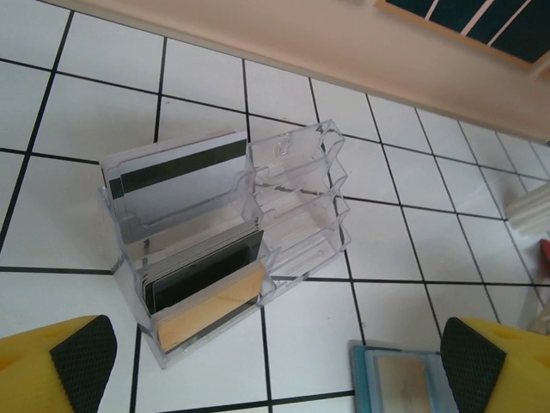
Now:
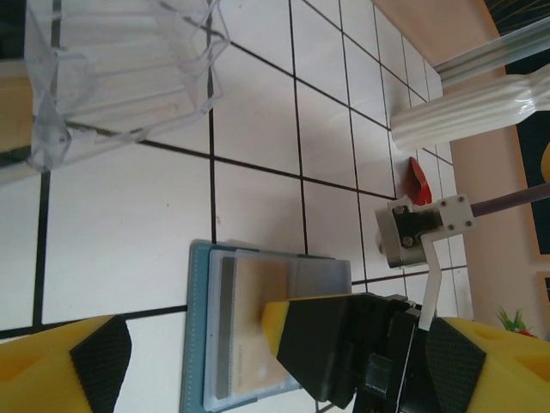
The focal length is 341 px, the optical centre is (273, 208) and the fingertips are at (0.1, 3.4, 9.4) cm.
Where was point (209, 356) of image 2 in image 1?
out of view
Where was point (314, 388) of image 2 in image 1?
out of view
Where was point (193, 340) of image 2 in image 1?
out of view
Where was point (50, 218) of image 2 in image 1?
[267, 334]
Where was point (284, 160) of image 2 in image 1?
[406, 271]
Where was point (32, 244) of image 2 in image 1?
[261, 350]
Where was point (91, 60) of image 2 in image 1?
[282, 246]
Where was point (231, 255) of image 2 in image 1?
[379, 355]
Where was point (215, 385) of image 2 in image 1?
out of view
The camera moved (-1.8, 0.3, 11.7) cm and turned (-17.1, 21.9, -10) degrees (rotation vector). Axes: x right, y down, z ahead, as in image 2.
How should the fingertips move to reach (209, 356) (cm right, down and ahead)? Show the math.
In image 1: out of view, so can't triangulate
Depth ≈ 20.0 cm
Right of the camera = (x − centre x) × depth / focal length = (209 − 273) × 20.0 / 341 = -3.8 cm
Down from the camera = (y − centre y) × depth / focal length = (356 − 208) × 20.0 / 341 = 8.7 cm
From the fingertips = (right, down, depth) − fingertips = (-3.8, 8.7, 20.0) − (0.1, 3.4, 9.4) = (-3.9, 5.3, 10.6) cm
Between the fingers? no
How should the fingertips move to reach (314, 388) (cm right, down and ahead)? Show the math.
In image 1: out of view, so can't triangulate
Depth ≈ 18.9 cm
Right of the camera = (x − centre x) × depth / focal length = (314 − 273) × 18.9 / 341 = 2.3 cm
Down from the camera = (y − centre y) × depth / focal length = (388 − 208) × 18.9 / 341 = 10.0 cm
From the fingertips = (right, down, depth) − fingertips = (2.3, 10.0, 18.9) − (0.1, 3.4, 9.4) = (2.2, 6.6, 9.5) cm
Between the fingers? no
